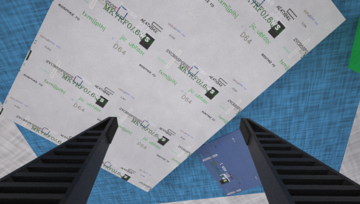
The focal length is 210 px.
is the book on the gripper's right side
No
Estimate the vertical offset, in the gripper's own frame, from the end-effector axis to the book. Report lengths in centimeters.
0.4 cm up
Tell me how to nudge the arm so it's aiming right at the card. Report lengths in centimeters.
5.4 cm to the right, 10.4 cm down
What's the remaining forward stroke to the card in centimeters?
7.4 cm
